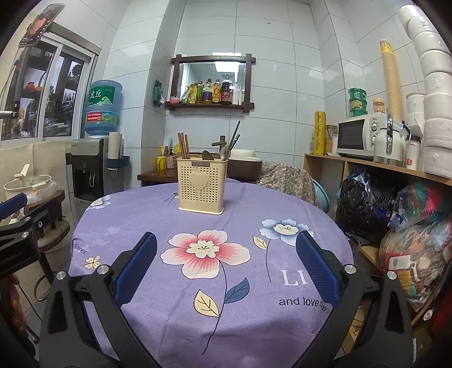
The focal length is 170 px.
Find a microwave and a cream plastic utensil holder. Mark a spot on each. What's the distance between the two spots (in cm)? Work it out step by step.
Microwave: at (356, 133), depth ≈ 81.6 cm
Cream plastic utensil holder: at (201, 178), depth ≈ 48.1 cm
Gap in the image plane ≈ 91.9 cm
Depth gap = 81.6 - 48.1 = 33.5 cm
Distance = √(gap in the image plane² + depth gap²) = √(91.9² + 33.5²) = 97.8 cm
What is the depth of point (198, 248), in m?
0.32
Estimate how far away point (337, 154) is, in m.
1.07
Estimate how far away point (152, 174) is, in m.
1.14
